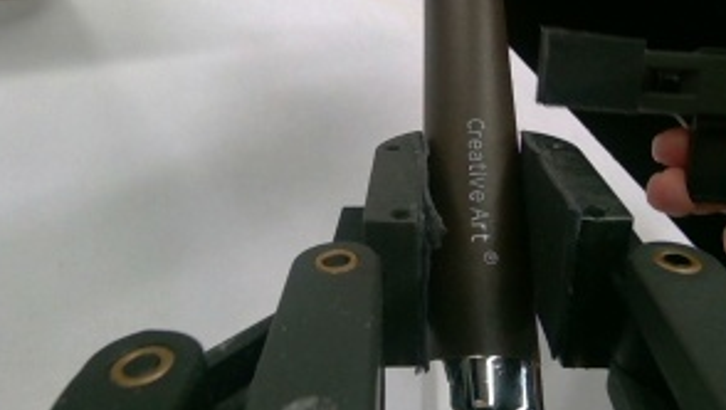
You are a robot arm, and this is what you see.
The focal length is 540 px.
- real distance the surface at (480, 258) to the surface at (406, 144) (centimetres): 2.5
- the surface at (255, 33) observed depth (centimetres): 24.7
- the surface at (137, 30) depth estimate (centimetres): 20.9
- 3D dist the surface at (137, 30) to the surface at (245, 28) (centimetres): 5.1
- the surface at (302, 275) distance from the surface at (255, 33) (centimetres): 20.3
